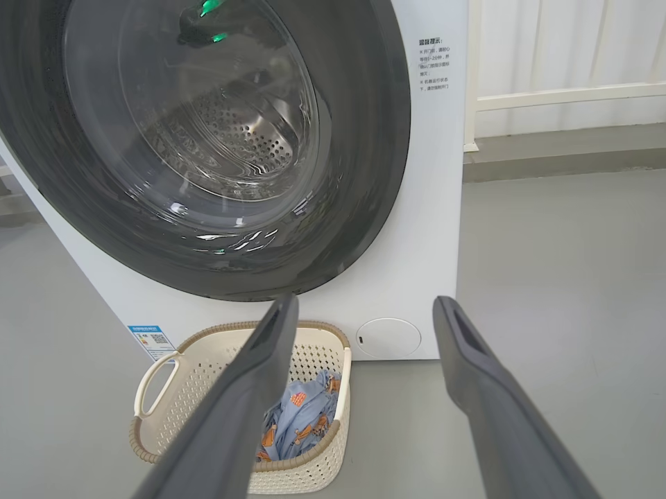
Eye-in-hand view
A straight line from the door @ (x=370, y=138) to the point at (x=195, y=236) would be 275 millimeters long.
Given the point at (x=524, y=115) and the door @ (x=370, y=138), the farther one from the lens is the point at (x=524, y=115).
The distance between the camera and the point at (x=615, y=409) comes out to 468 millimeters.
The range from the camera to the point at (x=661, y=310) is 587 millimeters.
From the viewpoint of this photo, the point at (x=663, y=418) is 440 millimeters away.
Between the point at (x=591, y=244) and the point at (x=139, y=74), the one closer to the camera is the point at (x=139, y=74).
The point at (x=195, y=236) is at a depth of 475 millimeters.
